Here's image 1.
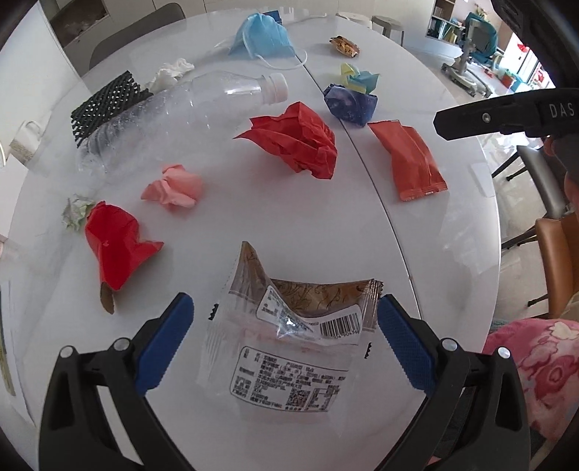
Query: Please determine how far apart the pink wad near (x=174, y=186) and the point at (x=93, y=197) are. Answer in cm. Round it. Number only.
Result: 14
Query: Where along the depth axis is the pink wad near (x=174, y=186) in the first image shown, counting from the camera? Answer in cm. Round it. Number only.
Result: 17
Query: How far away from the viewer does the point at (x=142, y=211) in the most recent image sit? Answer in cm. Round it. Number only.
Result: 18
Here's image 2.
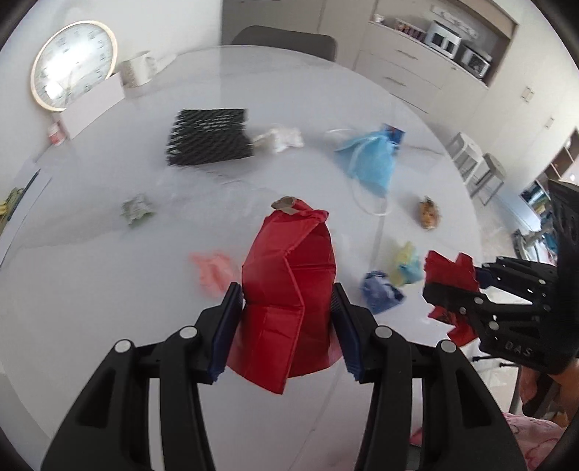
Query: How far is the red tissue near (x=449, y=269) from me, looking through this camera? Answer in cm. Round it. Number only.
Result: 17
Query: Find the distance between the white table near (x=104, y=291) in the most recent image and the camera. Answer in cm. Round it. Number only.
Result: 21
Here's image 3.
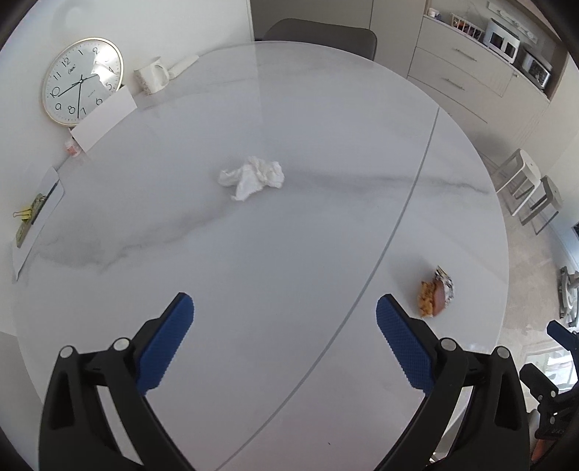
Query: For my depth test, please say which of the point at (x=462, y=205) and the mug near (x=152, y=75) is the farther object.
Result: mug near (x=152, y=75)
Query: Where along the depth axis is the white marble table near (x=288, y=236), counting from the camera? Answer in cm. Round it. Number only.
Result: 28
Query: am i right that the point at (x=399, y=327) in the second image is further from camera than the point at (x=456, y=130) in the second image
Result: No.
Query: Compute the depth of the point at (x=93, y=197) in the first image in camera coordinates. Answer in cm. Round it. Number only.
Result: 19
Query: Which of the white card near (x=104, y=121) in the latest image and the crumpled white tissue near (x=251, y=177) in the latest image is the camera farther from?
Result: white card
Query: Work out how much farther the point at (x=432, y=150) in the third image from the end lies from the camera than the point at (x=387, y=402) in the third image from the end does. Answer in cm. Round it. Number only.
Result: 8
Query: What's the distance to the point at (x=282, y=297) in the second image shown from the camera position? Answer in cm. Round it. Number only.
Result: 9
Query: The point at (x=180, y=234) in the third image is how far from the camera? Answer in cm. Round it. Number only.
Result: 28
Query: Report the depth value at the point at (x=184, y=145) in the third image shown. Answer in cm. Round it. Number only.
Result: 36
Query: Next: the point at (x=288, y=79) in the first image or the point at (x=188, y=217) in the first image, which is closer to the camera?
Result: point at (x=188, y=217) in the first image
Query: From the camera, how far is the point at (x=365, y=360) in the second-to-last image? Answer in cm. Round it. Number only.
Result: 6
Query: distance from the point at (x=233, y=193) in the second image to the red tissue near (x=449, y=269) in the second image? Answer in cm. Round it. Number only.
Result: 27
